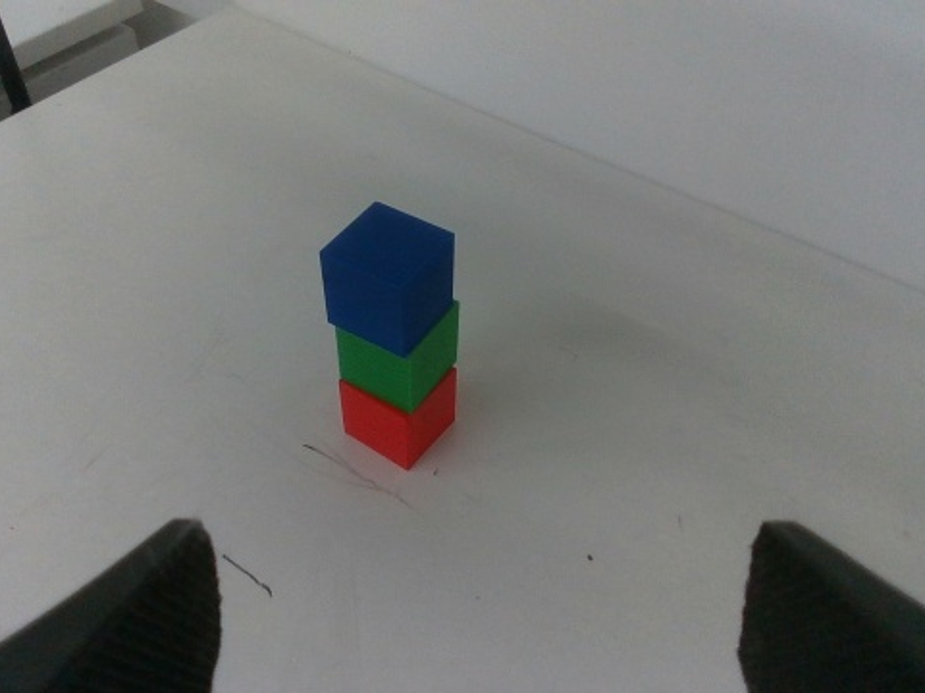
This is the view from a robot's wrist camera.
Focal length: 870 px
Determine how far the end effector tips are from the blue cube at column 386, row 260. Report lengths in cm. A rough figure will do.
32 cm
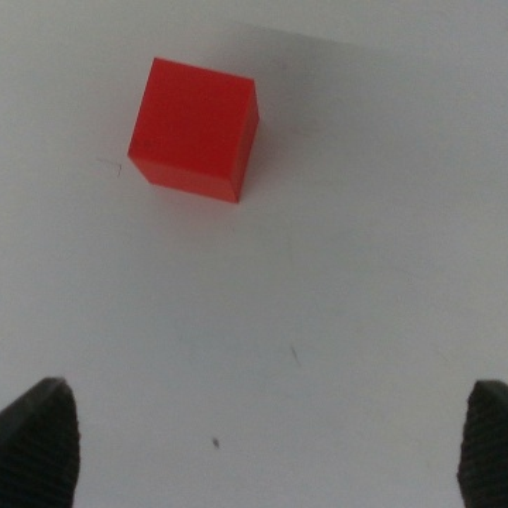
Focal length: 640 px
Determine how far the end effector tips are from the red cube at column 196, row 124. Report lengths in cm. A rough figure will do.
20 cm
